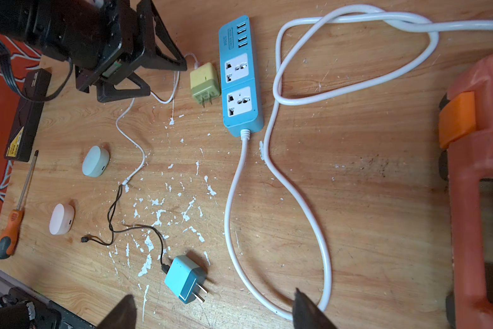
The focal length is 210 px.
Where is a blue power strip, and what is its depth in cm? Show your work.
Position in the image: (242, 104)
Edge pixels: (231, 21), (244, 129)
Apparent size = sqrt((244 - 231)**2 + (129 - 21)**2) = 109 px
True size ~ 16.2 cm
Depth = focal length * true size / apparent size = 210 * 16.2 / 109 = 31.2 cm
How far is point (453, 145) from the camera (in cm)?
18.0
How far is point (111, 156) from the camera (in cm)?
43.2
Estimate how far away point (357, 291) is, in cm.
21.8
